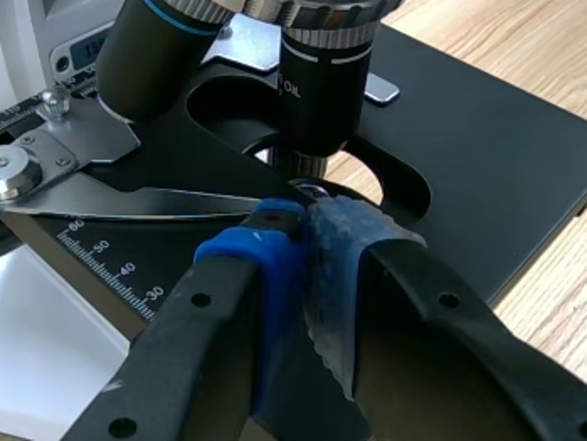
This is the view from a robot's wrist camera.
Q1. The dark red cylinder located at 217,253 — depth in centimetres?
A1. Not in this picture.

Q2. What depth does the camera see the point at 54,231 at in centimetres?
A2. 15.9

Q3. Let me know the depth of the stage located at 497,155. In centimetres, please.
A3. 18.8

